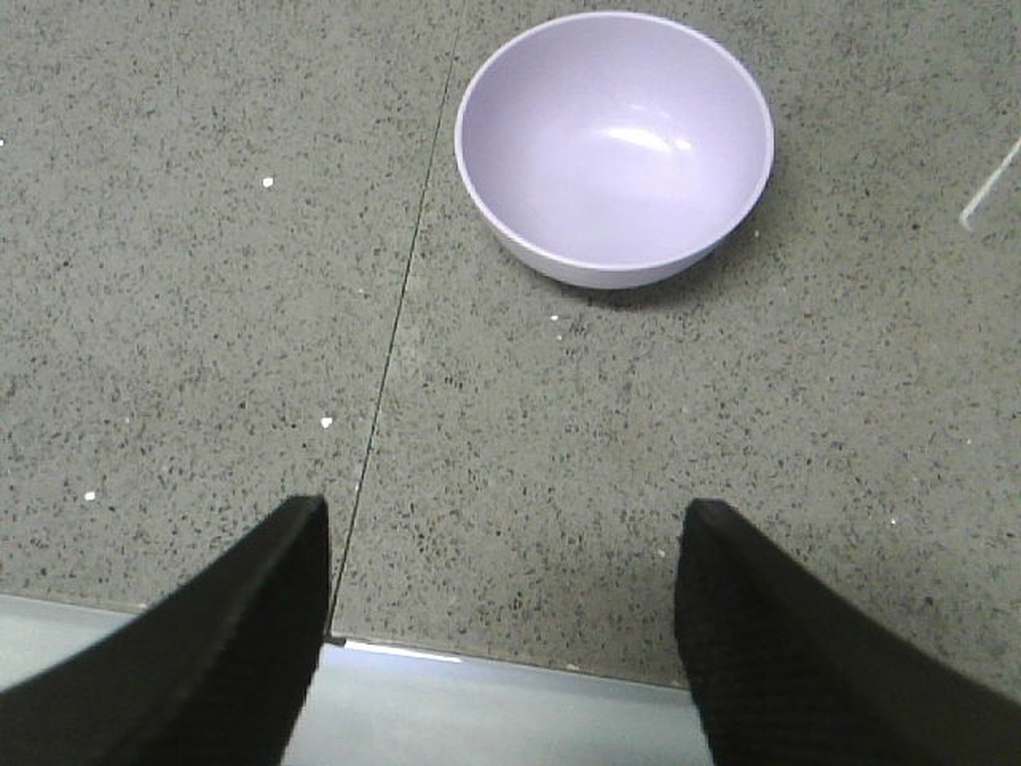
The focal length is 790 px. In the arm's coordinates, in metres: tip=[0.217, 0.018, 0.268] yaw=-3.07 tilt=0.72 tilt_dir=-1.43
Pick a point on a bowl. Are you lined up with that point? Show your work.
Bowl: pixel (614, 134)
Where the gripper would land if lowered vertically: (532, 612)
Gap right in the picture ≈ 0.040 m
Gap up in the picture ≈ 0.219 m
Picture right, in the arm's axes = (cos(yaw), sin(yaw)) = (cos(-3.07), sin(-3.07)) = (-0.997, -0.072)
Picture up, in the arm's axes = (-sin(yaw), cos(yaw)) = (0.072, -0.997)
Move = gap right × picture right + gap up × picture up = 0.040 × (-0.997, -0.072) + 0.219 × (0.072, -0.997) = (-0.024, -0.221) m
New position = tip + move = (0.217, 0.018) + (-0.024, -0.221) = (0.193, -0.203) m
Length of the move = √((-0.024)² + (-0.221)²) = 0.222 m
Lined up (within 0.02 m)? 0.222 ≥ 0.02, so no
